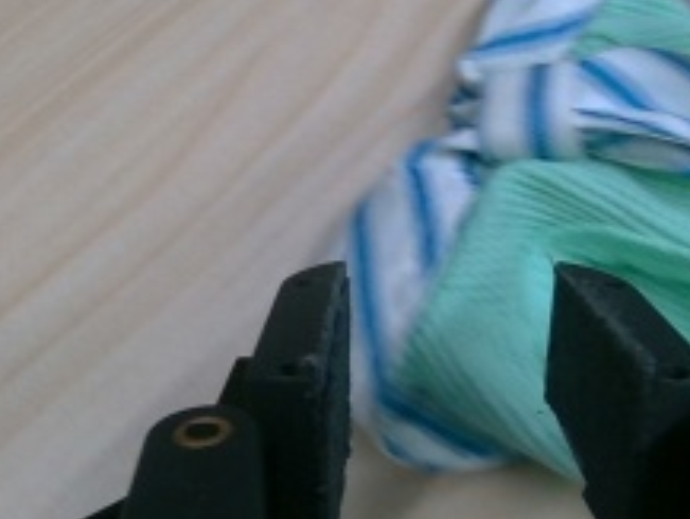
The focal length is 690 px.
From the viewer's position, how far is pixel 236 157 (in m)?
0.174

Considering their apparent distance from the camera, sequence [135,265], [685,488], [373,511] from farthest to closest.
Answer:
[135,265] > [373,511] > [685,488]

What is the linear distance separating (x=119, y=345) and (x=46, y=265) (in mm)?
27

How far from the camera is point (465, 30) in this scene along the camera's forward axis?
19.0cm

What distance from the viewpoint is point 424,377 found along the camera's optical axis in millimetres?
126

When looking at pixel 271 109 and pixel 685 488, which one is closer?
pixel 685 488

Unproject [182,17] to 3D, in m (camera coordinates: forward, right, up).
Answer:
(0.196, -0.044, 0.067)

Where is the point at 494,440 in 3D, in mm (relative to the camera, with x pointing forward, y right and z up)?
(130, 29, -35)

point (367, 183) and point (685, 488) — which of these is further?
point (367, 183)

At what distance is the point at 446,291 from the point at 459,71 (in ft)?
0.229

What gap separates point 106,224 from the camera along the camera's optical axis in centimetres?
16.6

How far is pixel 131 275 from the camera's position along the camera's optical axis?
160mm

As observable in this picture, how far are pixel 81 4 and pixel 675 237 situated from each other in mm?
168

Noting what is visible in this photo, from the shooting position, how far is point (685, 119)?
14.9cm

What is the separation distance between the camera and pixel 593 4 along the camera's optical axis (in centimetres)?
17.8

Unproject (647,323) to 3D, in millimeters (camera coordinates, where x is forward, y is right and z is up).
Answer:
(81, 37, -8)

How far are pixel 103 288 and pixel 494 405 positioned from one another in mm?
92

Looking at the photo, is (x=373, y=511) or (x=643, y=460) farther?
(x=373, y=511)

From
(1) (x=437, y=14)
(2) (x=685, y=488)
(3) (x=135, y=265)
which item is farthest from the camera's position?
(1) (x=437, y=14)

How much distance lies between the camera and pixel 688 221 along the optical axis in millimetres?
138

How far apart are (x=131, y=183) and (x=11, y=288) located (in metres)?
0.036

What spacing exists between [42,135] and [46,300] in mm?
46

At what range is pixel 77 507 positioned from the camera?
0.137m
